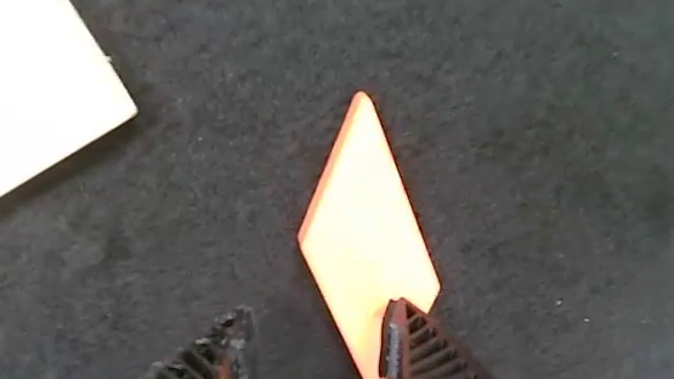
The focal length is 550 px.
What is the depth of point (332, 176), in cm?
12.4
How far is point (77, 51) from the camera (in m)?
0.107
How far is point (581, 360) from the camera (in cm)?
16.1
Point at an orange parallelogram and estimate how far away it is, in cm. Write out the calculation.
Pixel: (368, 241)
Edges: (310, 269), (419, 229)
Apparent span = sqrt((419 - 310)**2 + (269 - 229)**2) = 116 px
Physical span ~ 2.9 cm
Distance = focal length * physical span / apparent span = 550 * 2.9 / 116 = 13.8 cm
